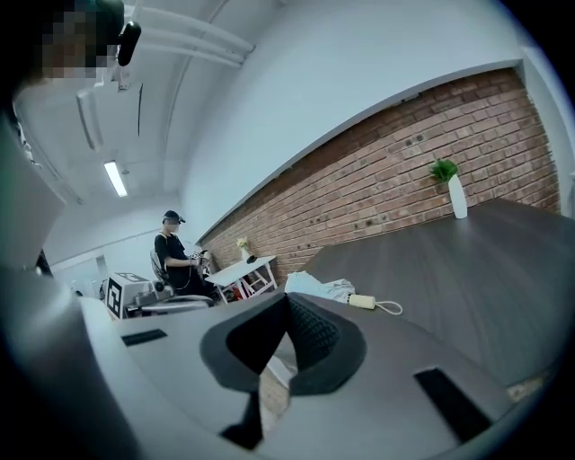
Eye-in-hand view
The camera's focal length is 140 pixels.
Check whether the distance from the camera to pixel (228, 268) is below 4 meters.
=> Yes
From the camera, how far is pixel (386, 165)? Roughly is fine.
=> Roughly 0.64 meters.
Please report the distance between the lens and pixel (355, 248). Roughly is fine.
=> The camera is 0.73 meters from pixel (355, 248).
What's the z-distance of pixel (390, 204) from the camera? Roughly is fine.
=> Somewhere near 0.68 meters.
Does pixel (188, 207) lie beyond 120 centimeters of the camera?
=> Yes
